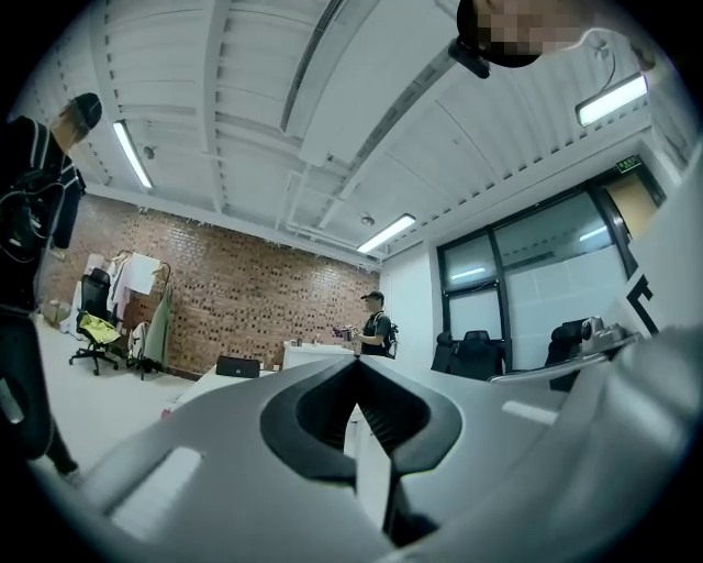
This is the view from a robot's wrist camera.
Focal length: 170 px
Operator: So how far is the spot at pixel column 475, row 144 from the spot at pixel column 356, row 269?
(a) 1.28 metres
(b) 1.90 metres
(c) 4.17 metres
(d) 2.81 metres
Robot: (d) 2.81 metres
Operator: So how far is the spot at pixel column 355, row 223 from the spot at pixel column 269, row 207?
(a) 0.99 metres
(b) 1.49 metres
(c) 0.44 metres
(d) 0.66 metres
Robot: (b) 1.49 metres
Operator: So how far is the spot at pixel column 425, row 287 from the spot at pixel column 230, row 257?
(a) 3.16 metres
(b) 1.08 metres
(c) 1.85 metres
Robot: (a) 3.16 metres
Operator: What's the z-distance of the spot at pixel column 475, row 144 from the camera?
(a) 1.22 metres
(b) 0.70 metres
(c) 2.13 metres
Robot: (a) 1.22 metres
